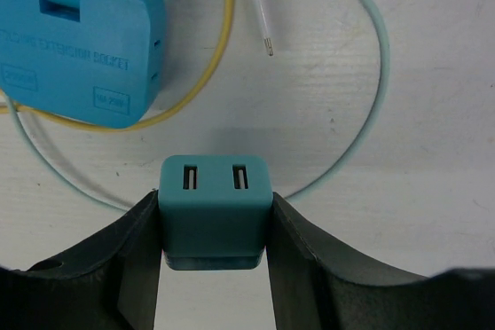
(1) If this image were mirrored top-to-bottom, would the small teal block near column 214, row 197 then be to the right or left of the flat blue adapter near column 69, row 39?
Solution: right
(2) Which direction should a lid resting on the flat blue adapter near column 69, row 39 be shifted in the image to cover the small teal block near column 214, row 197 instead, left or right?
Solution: right
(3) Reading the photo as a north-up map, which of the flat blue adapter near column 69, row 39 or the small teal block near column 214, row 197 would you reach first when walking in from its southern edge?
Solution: the small teal block
